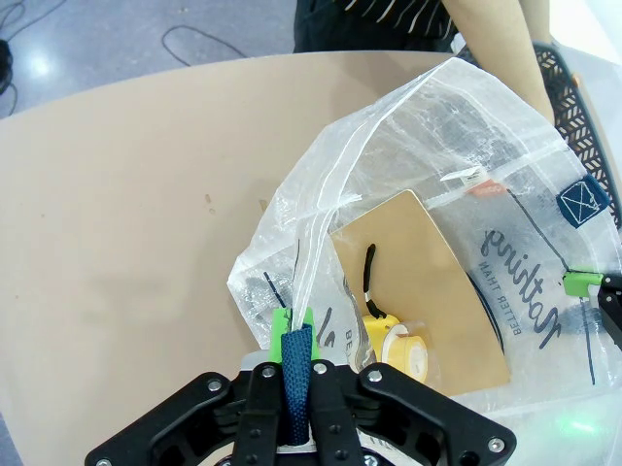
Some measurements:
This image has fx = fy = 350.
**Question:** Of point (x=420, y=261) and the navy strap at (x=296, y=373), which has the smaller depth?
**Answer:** the navy strap at (x=296, y=373)

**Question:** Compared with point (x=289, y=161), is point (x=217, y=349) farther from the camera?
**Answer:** no

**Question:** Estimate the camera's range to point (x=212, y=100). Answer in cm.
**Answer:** roughly 37.6 cm

